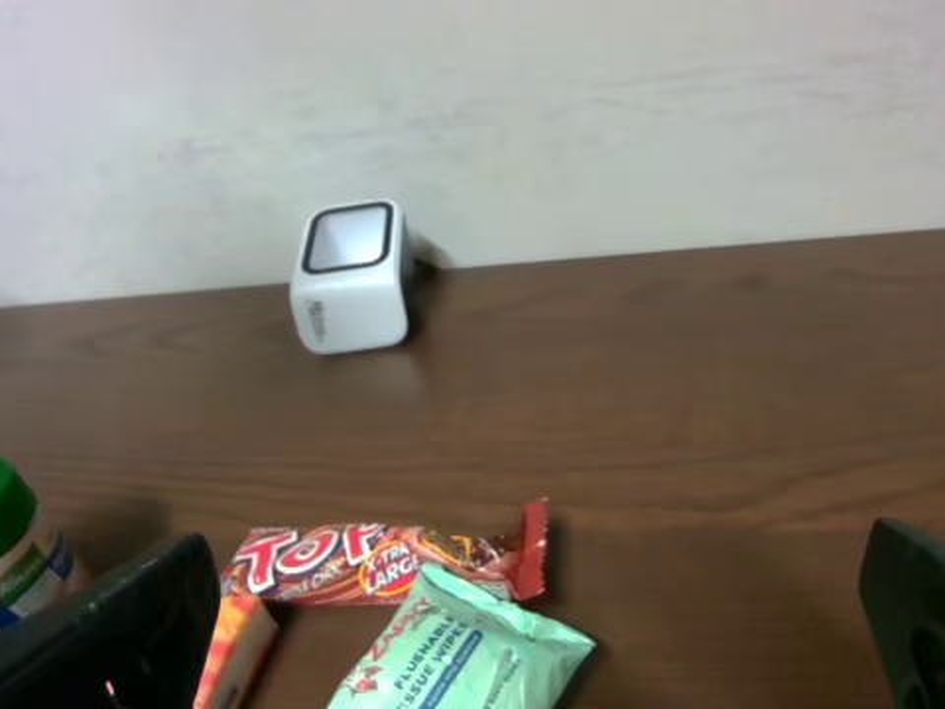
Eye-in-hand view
According to the wrist camera, the snack packet at (467, 650) sits relative to the claw's center line at 0.122 m down.
The remaining forward travel before the fingers are even with the snack packet at (467, 650) is 0.092 m.
The left-right offset of the snack packet at (467, 650) with respect to the end effector is 0.023 m left.
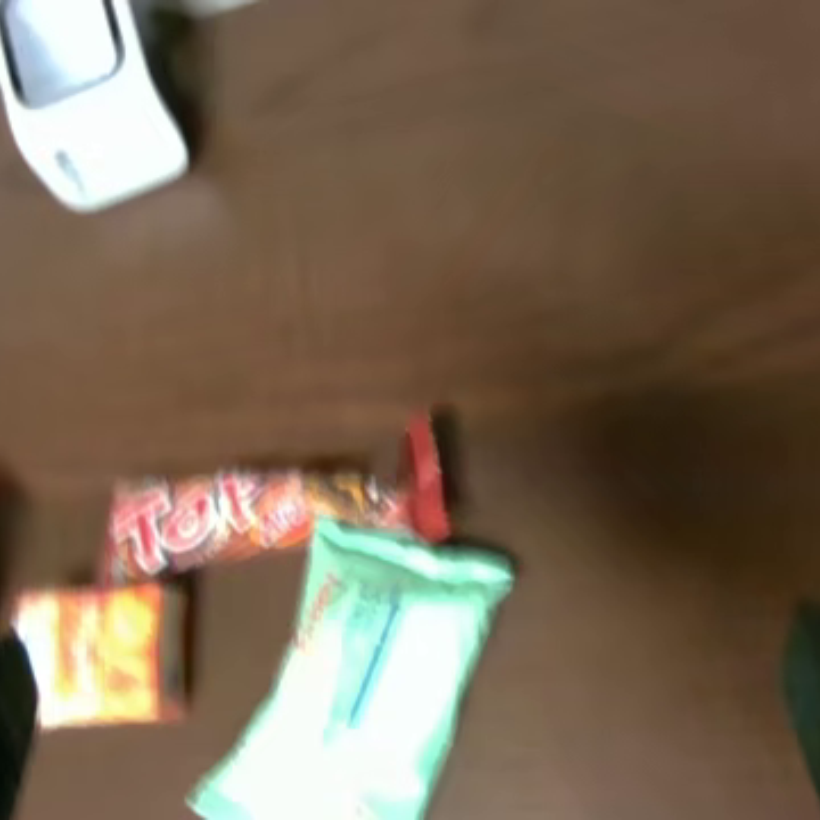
According to the wrist camera, the snack packet at (338, 755) sits relative to the claw's center line at 0.160 m down.
The remaining forward travel before the fingers are even with the snack packet at (338, 755) is 0.123 m.
The left-right offset of the snack packet at (338, 755) with respect to the end effector is 0.020 m left.
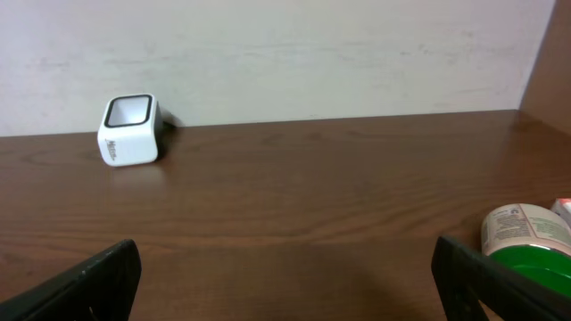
The remaining forward travel before the fingers are even with the green ribbed lid is 0.097 m.
The left-right offset of the green ribbed lid with respect to the end effector is 0.199 m right.
